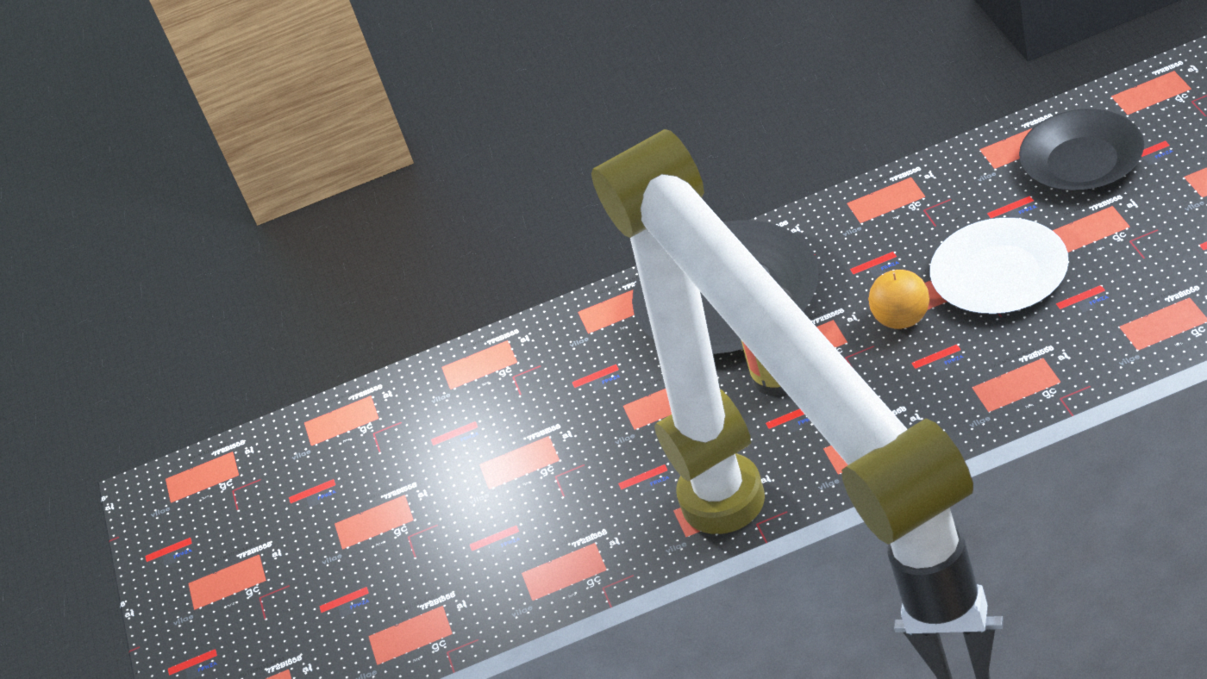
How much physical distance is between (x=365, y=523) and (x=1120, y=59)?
2.113m

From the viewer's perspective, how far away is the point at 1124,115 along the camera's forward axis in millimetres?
2484

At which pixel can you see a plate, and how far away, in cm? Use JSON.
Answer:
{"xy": [1081, 149], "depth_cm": 245.5}

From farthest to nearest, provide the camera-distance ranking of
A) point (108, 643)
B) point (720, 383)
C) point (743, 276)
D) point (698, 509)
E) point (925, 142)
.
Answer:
point (925, 142), point (108, 643), point (720, 383), point (698, 509), point (743, 276)

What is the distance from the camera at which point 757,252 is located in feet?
8.062

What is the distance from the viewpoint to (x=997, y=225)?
2.384m

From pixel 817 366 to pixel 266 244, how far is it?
2.593 m

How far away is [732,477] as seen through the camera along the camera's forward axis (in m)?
2.150

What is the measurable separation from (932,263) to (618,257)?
148.6 centimetres

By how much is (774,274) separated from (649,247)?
1.959ft

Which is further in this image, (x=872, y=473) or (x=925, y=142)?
(x=925, y=142)

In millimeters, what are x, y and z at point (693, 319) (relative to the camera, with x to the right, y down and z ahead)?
(85, -19, 1947)

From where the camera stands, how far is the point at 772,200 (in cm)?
381.5

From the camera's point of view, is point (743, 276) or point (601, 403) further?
point (601, 403)

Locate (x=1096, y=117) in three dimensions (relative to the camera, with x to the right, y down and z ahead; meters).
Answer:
(0.591, -0.266, 2.469)

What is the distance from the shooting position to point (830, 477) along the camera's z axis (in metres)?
2.194

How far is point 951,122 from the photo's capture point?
151.51 inches

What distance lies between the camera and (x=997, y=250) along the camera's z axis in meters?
2.369
